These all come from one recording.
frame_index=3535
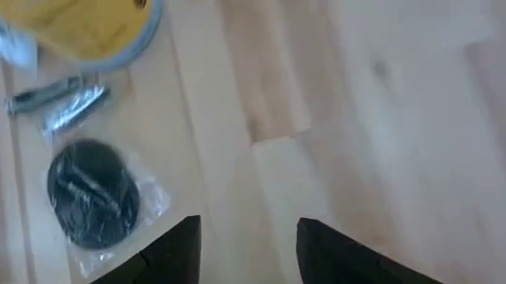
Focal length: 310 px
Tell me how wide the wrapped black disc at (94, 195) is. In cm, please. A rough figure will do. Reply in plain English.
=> 7 cm, roughly.
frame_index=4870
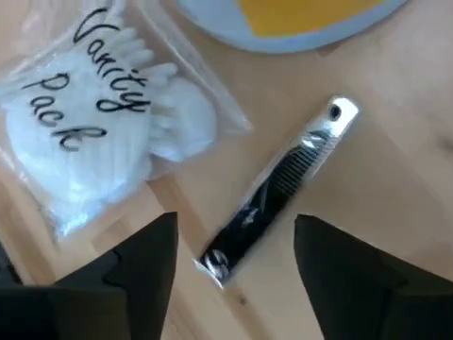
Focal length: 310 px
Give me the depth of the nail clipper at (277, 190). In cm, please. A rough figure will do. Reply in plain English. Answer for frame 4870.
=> The nail clipper at (277, 190) sits about 12 cm away.
